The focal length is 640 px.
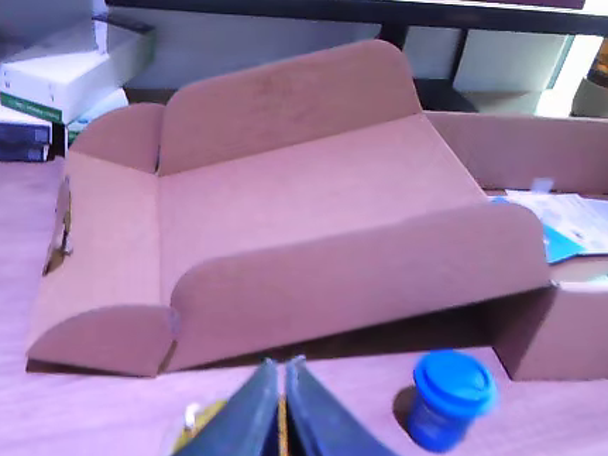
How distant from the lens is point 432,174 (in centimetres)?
41.4

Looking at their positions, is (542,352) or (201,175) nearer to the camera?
(542,352)

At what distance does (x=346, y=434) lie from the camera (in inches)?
3.83

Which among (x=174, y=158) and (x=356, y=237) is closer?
(x=356, y=237)

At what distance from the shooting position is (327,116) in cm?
46.0

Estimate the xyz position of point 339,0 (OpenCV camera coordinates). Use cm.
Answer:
(2.6, -17.1, 48.8)

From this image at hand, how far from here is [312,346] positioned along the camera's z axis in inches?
13.85

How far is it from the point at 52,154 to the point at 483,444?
1.139 ft

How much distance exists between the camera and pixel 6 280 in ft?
1.14

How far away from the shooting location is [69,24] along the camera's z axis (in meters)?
0.53

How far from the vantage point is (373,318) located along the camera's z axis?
0.32 metres

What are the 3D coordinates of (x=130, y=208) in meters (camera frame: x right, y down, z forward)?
(-0.114, -0.013, 0.415)

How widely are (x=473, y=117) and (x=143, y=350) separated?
0.31m

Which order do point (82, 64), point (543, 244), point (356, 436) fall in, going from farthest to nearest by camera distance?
point (82, 64)
point (543, 244)
point (356, 436)

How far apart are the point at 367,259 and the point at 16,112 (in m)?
0.28

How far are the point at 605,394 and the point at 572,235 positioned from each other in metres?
0.16

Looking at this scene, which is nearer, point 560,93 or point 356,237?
point 356,237

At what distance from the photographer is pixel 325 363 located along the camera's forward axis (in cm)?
34.2

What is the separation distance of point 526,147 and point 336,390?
281mm

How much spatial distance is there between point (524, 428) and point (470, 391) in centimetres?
6.7

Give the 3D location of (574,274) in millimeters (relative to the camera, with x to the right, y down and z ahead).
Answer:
(186, 32, 453)

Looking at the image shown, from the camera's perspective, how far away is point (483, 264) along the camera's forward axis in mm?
309

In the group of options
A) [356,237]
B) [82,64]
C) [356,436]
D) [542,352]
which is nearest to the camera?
[356,436]
